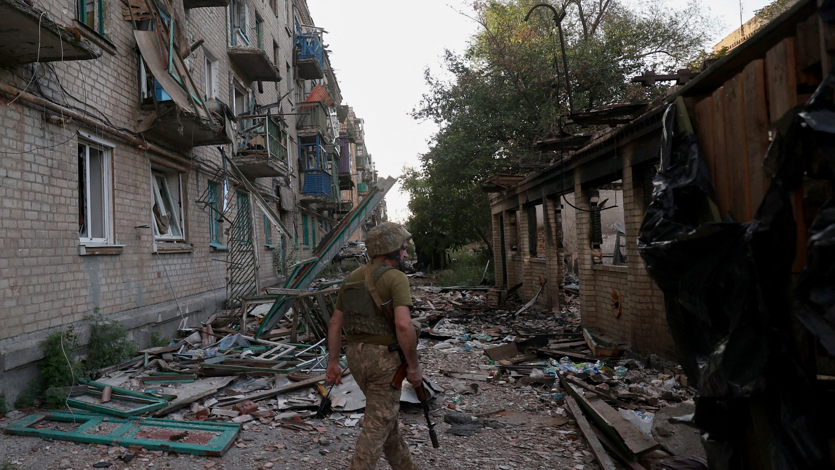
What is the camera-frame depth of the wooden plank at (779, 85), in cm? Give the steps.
Edge pixels: (779, 42), (783, 114)
Real size across the line of sight ≈ 29.4 cm
Apparent size = √((783 − 779)² + (114 − 42)²) = 72 px
Focal length ≈ 540 px
Distance from the camera = focal length × real size / apparent size = 540 × 29.4 / 72 = 220.5 cm
